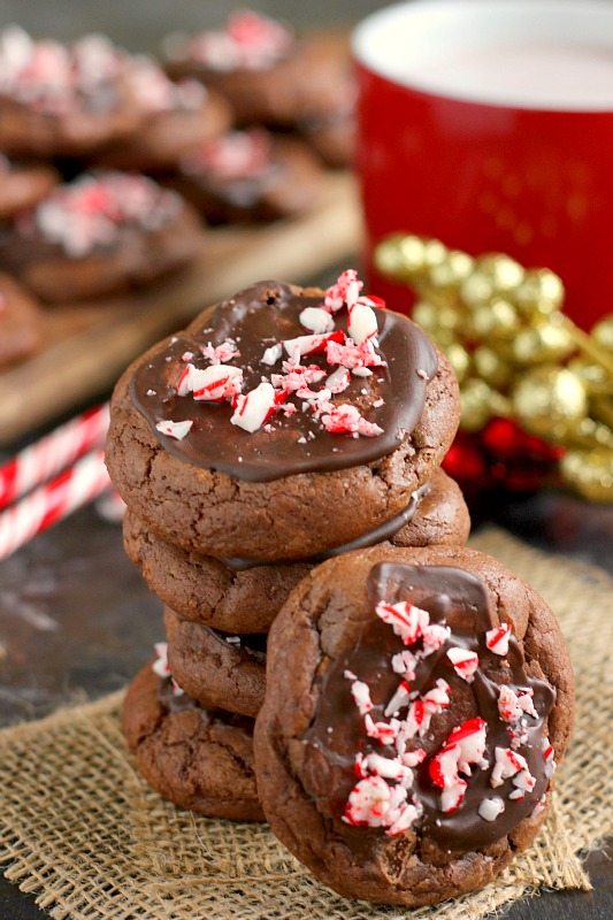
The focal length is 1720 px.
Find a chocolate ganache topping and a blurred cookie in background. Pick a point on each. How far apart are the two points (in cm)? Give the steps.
Chocolate ganache topping: at (288, 383), depth ≈ 30.8 cm
Blurred cookie in background: at (268, 68), depth ≈ 56.8 cm
Difference across the image ≈ 11.6 cm
Depth difference = 56.8 − 30.8 = 26.0 cm
Distance = √(difference across the image² + depth difference²) = √(11.6² + 26.0²) = 28.5 cm
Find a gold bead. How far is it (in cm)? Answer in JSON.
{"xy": [549, 400], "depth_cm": 38.5}
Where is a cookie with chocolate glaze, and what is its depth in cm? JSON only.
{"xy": [413, 723], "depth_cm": 29.6}
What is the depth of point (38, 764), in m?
0.346
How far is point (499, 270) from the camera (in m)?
0.391
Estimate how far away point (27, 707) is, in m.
0.366
